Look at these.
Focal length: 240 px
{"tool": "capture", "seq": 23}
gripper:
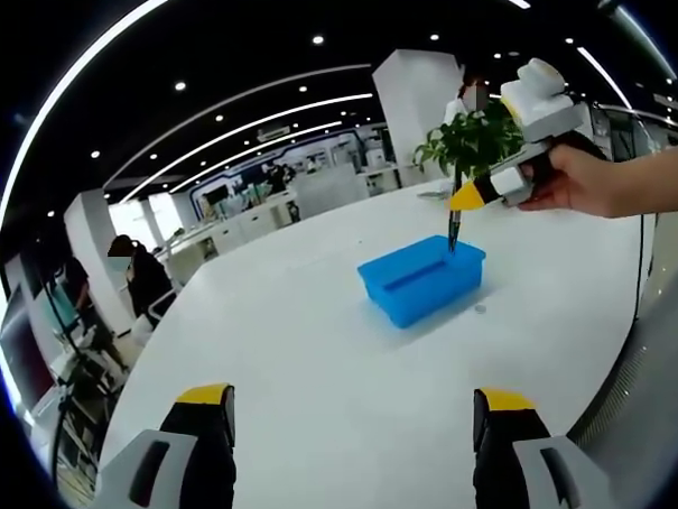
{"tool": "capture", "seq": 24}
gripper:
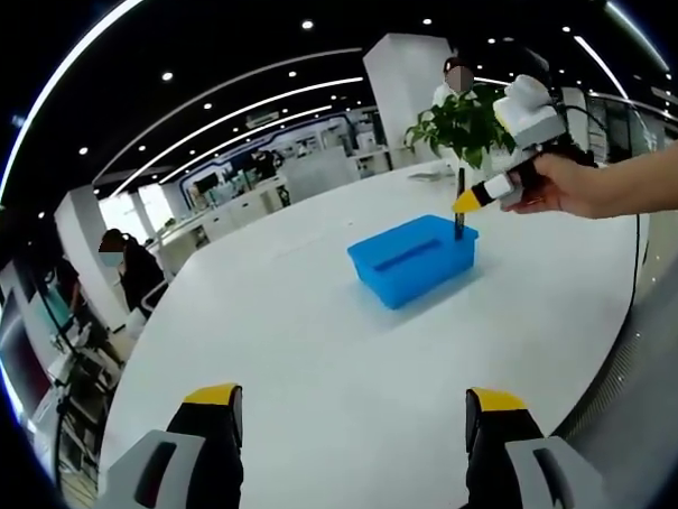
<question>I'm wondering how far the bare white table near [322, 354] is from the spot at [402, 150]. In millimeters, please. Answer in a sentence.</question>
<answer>That's roughly 3396 millimeters.</answer>
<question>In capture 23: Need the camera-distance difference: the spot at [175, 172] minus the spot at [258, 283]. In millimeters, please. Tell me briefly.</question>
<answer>About 3854 millimeters.</answer>
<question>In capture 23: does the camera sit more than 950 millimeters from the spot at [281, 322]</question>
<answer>no</answer>
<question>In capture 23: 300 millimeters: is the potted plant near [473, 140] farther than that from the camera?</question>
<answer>yes</answer>
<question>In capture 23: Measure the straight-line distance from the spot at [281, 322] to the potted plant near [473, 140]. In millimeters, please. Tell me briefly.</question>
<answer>roughly 681 millimeters</answer>
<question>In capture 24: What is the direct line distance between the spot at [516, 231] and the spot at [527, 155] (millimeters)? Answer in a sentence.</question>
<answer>It's about 247 millimeters.</answer>
